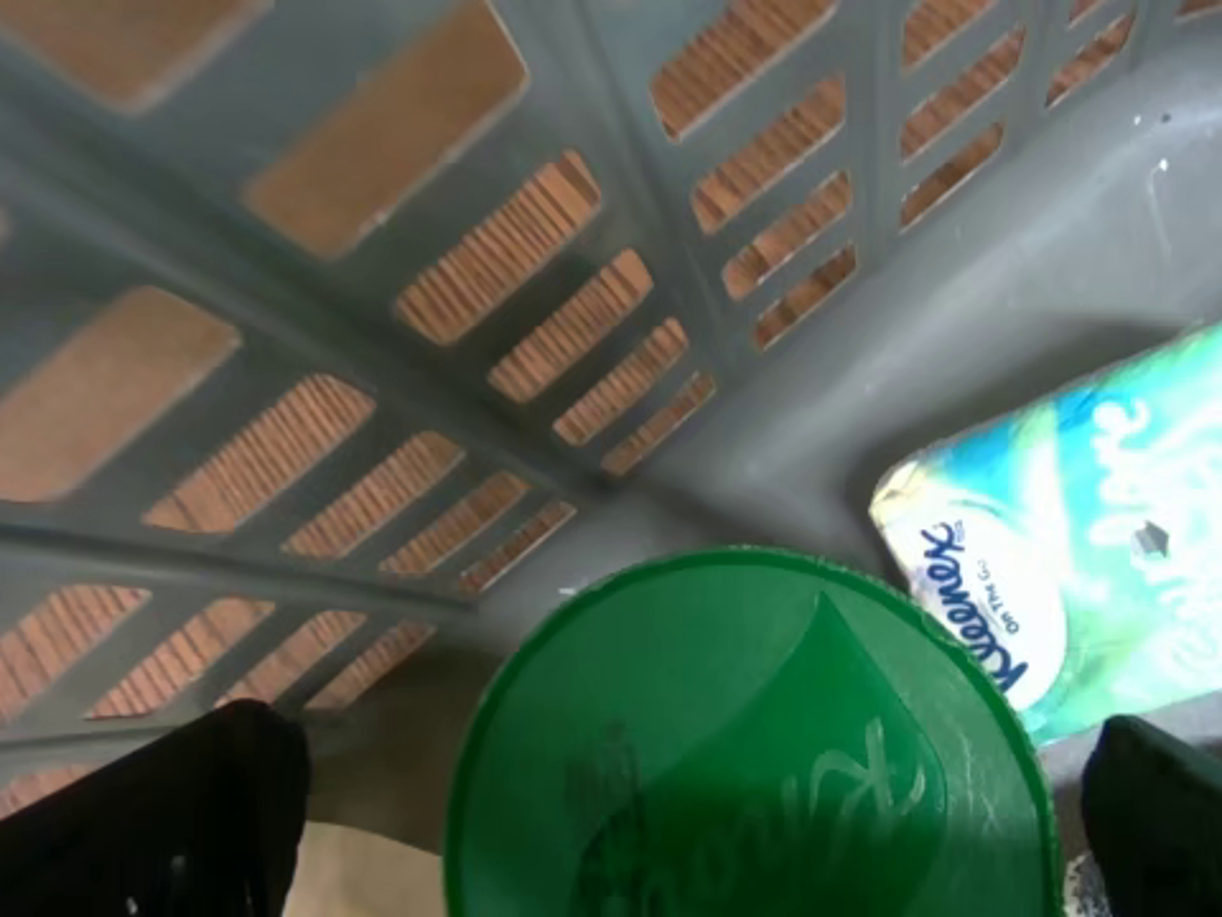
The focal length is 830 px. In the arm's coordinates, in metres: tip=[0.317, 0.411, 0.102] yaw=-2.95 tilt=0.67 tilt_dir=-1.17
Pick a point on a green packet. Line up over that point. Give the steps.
Green packet: pixel (1182, 533)
Going straight down, the gripper lands at: (677, 754)
Offset right in the picture ≈ 0.070 m
Offset up in the picture ≈ 0.028 m
Picture right, in the arm's axes = (cos(yaw), sin(yaw)) = (cos(-2.95), sin(-2.95)) = (-0.982, -0.190)
Picture up, in the arm's axes = (-sin(yaw), cos(yaw)) = (0.190, -0.982)
Move = offset right · picture right + offset up · picture up = 0.070 · (-0.982, -0.190) + 0.028 · (0.190, -0.982) = (-0.063, -0.041) m
Target = tip + move = (0.317, 0.411) + (-0.063, -0.041) = (0.254, 0.370) m
Length of the move = √((-0.063)² + (-0.041)²) = 0.075 m
Lined up to begin with (within 0.02 m)? 0.075 ≥ 0.02, so no
